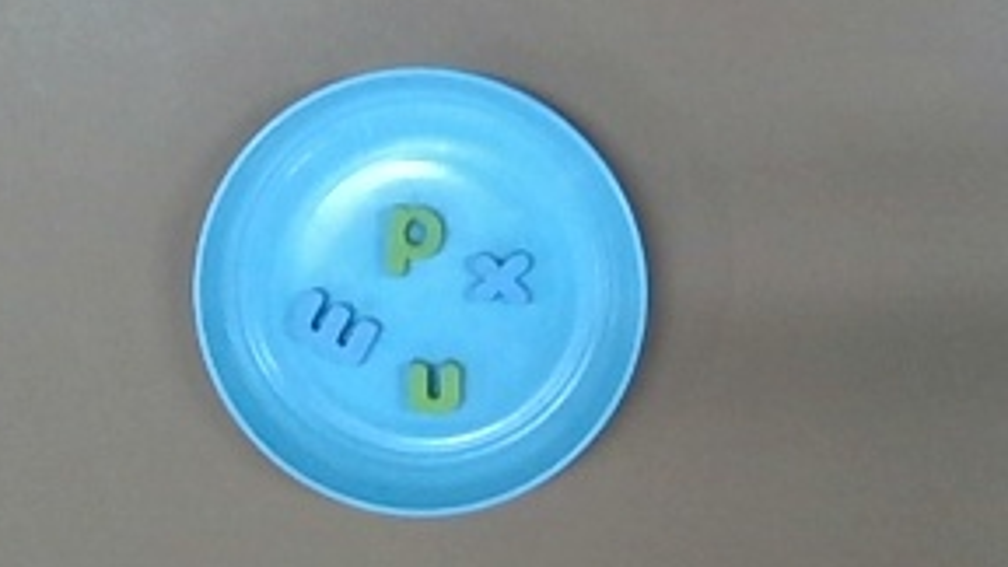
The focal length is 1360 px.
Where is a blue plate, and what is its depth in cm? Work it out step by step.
Location: (418, 253)
Endpoints: (197, 292), (645, 292)
Apparent size = 645 - 197 = 448 px
True size: about 19.8 cm
Distance from the camera = focal length * true size / apparent size = 1360 * 19.8 / 448 = 60.1 cm
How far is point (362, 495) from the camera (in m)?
0.608
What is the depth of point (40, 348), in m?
0.627
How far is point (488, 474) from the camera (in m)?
0.610
